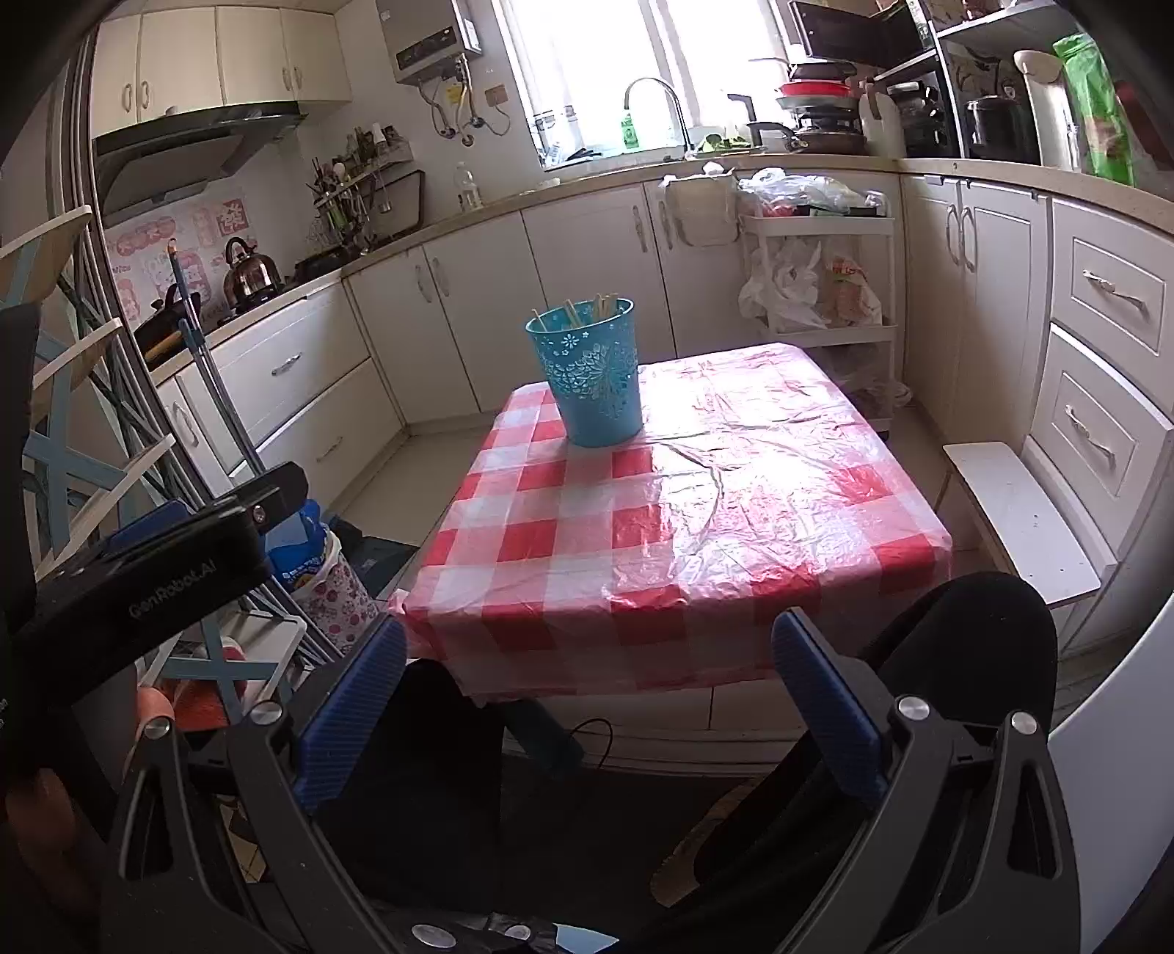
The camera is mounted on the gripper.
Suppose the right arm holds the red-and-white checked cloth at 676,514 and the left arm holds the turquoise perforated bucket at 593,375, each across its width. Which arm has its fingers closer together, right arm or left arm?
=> left arm
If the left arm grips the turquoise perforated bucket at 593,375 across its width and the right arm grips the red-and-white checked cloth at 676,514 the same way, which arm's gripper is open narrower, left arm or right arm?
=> left arm
